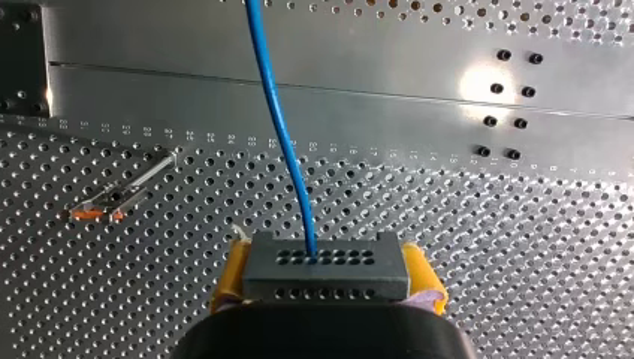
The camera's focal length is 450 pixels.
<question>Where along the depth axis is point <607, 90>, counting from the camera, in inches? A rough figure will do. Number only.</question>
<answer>17</answer>
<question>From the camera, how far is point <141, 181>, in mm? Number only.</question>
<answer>363</answer>
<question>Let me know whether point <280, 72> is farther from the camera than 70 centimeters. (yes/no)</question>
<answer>No.</answer>
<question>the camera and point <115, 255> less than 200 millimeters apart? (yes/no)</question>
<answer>No.</answer>
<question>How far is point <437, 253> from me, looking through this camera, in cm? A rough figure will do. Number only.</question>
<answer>48</answer>
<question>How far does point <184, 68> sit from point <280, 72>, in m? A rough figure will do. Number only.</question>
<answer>0.09</answer>
